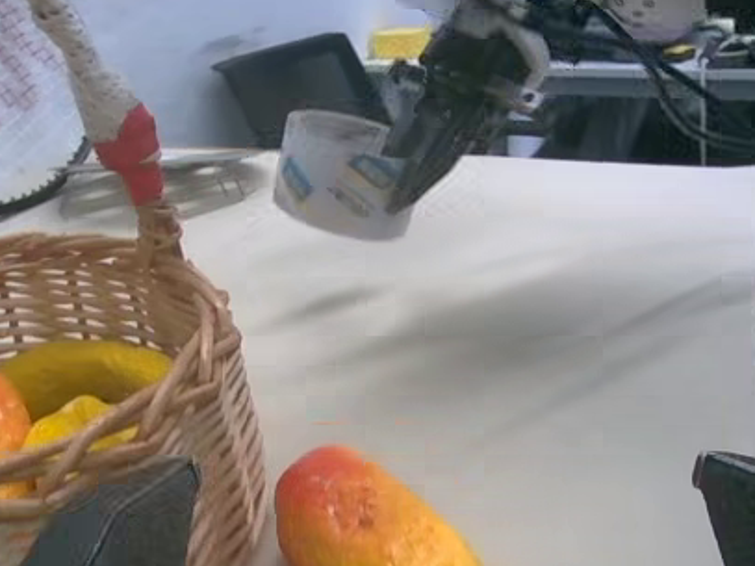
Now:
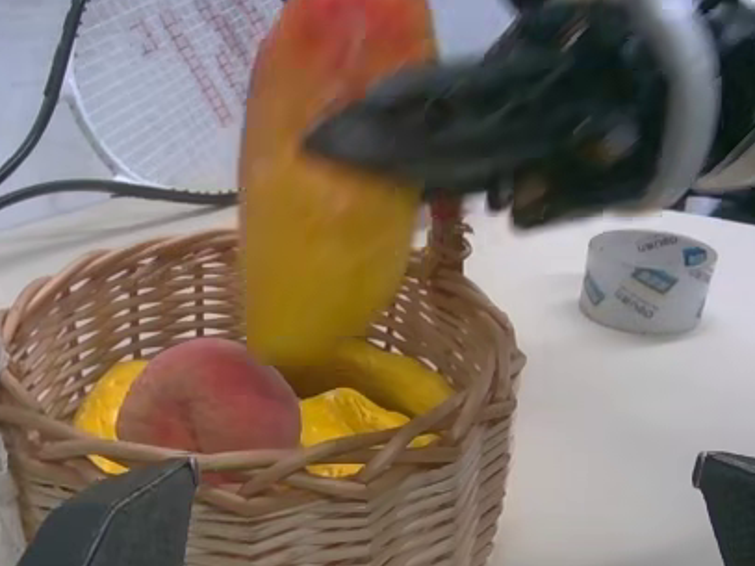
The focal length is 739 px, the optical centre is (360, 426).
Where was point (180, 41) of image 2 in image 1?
out of view
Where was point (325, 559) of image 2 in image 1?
out of view
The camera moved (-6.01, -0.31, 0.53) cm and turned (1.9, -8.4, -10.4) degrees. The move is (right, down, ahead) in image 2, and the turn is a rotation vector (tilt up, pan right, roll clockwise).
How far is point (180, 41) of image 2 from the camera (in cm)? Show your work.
Same point in image 1: out of view, so can't triangulate
Estimated depth ~ 76.8 cm
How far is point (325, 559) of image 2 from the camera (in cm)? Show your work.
Same point in image 1: out of view, so can't triangulate
Estimated depth ~ 22.6 cm
